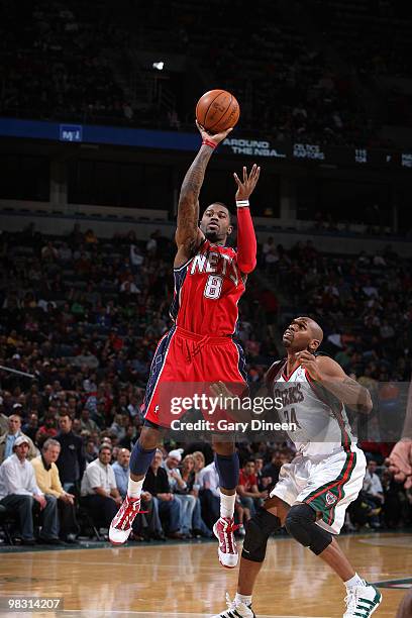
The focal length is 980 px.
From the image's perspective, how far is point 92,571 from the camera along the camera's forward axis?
33.9 ft

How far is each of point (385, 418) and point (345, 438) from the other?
10.1 metres

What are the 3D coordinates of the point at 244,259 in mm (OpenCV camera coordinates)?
(275, -354, 6961)

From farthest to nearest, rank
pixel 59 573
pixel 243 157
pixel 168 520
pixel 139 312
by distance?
pixel 243 157
pixel 139 312
pixel 168 520
pixel 59 573

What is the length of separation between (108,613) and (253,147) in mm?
18933

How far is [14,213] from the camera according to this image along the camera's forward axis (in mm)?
24594

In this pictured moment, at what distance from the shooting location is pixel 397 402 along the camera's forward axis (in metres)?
17.9

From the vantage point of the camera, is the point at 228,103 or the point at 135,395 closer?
the point at 228,103

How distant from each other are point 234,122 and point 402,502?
1188 centimetres

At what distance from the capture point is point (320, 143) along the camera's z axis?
85.7 ft

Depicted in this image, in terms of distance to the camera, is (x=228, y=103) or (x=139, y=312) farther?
(x=139, y=312)

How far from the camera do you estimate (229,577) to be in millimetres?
10195

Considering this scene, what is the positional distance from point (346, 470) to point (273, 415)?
4.43 ft

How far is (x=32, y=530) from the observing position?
490 inches

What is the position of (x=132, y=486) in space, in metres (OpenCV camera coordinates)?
(-0.53, 1.29, 7.16)

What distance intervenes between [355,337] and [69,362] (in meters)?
7.43

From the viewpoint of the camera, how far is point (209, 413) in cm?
693

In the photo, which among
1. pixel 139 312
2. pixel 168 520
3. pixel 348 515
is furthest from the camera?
pixel 139 312

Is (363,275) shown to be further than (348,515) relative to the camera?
Yes

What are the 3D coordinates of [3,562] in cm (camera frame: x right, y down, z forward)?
(-219, 274, 1061)

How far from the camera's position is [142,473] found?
281 inches

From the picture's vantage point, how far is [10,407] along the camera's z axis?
14.9 meters

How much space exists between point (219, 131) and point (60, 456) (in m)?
7.41
